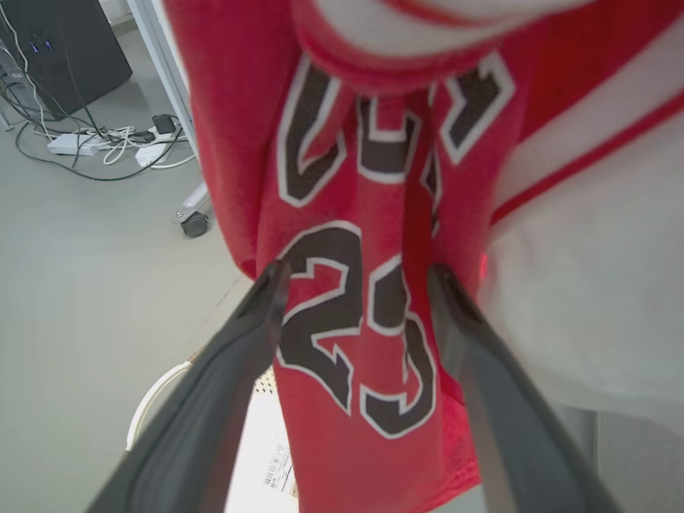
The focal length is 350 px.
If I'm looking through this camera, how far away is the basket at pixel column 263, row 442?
52.4cm, roughly.

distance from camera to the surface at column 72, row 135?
The depth is 136.3cm.

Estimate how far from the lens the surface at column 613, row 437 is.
About 32.0cm from the camera.

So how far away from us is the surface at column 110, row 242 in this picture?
Looks like 91.5cm.

